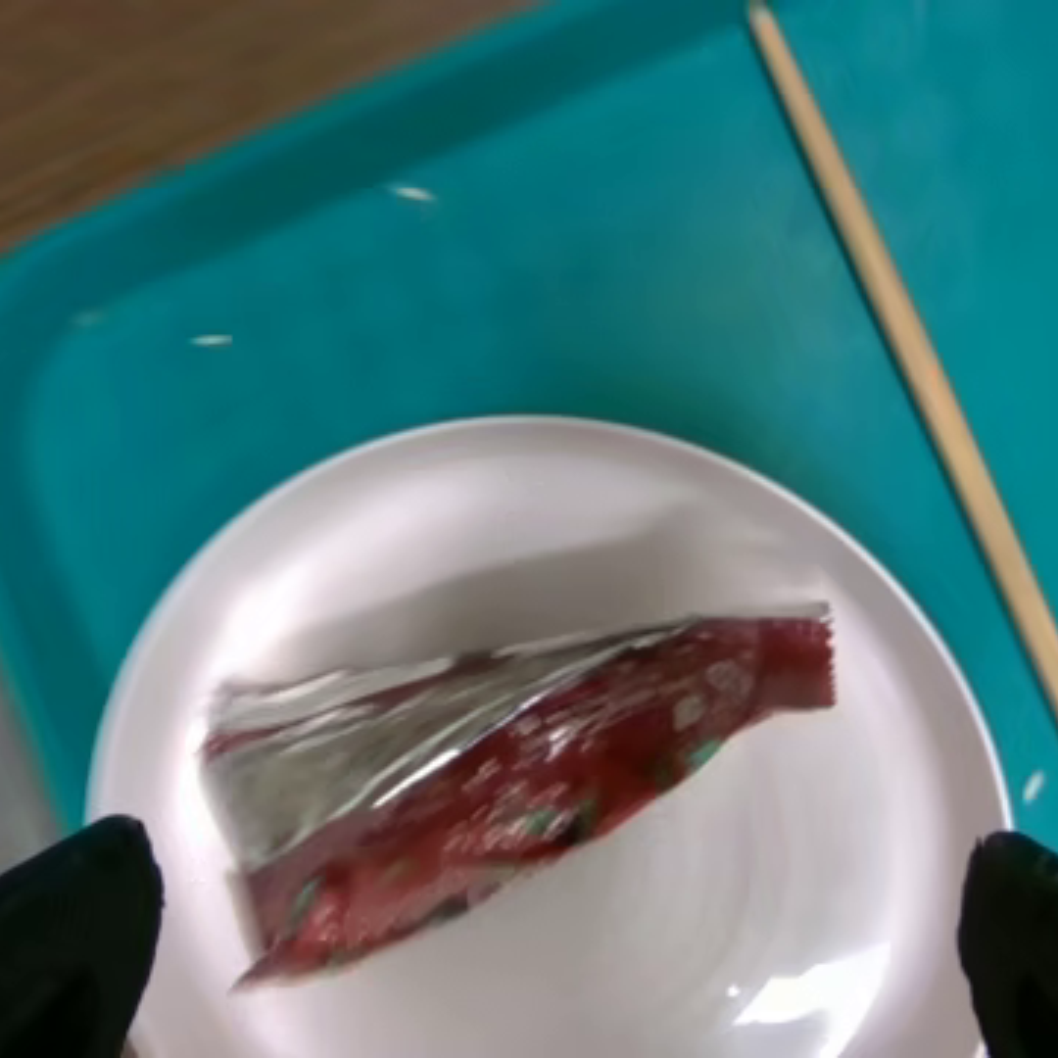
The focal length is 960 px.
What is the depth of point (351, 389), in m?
0.210
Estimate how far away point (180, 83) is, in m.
0.211
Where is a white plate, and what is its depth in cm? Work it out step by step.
Position in the image: (733, 936)
Edge pixels: (101, 737), (985, 737)
Apparent span = 985 − 101 = 884 px
Real span ≈ 17.7 cm
Distance = focal length × real span / apparent span = 960 × 17.7 / 884 = 19.2 cm
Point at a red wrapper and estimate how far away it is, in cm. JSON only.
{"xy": [407, 780], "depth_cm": 18.2}
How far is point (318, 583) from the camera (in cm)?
20.4
